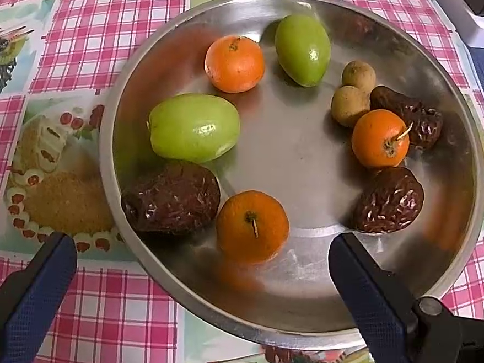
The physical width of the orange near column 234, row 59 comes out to 38 millimeters.
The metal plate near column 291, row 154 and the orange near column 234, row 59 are 68 millimeters apart.
